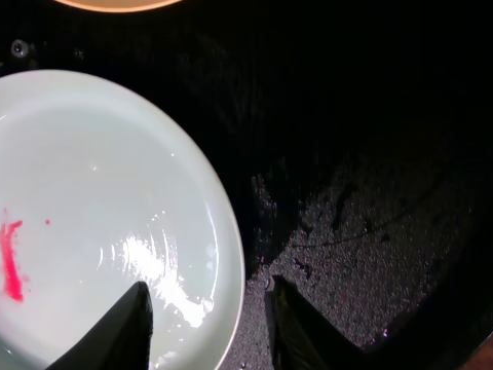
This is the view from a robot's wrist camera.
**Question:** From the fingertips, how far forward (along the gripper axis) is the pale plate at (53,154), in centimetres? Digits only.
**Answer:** 8.9

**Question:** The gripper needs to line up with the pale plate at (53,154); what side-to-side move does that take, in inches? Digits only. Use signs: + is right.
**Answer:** -3.0

